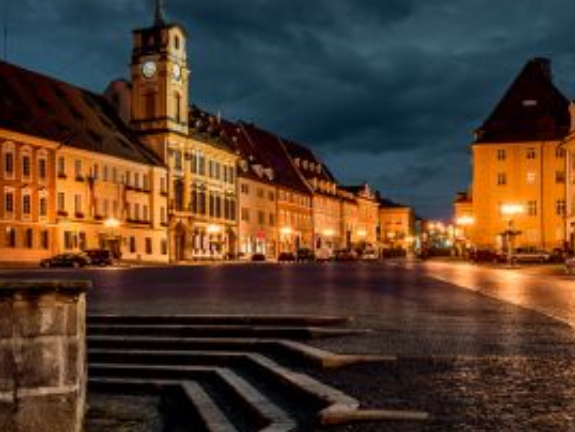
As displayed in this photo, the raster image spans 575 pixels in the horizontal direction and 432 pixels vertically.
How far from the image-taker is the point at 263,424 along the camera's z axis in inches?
335

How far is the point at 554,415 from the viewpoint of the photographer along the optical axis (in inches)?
315

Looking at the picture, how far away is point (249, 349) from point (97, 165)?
6561 centimetres

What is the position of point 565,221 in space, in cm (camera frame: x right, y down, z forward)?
(2128, 40, 7253)

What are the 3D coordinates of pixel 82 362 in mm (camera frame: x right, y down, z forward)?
(-1974, 1408, 8829)

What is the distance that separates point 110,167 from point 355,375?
231 feet

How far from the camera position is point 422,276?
41509 mm

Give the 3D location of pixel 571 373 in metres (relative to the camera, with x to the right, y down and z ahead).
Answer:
(3.14, 1.74, 10.49)

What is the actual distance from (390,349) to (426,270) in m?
41.6

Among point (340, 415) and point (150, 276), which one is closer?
point (340, 415)

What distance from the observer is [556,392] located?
9.20 m

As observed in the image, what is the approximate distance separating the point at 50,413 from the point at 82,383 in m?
0.45

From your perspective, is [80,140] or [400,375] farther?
[80,140]

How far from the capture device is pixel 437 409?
328 inches

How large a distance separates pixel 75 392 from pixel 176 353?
4255 millimetres

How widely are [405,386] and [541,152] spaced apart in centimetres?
7458

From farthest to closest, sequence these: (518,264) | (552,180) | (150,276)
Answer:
(552,180), (518,264), (150,276)

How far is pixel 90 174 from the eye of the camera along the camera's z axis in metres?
75.2

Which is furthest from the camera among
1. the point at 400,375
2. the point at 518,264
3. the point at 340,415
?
the point at 518,264

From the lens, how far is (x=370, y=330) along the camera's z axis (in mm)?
14884

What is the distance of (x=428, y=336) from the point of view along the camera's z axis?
14.2m

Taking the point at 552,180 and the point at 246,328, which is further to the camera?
the point at 552,180

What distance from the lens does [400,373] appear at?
10489 mm
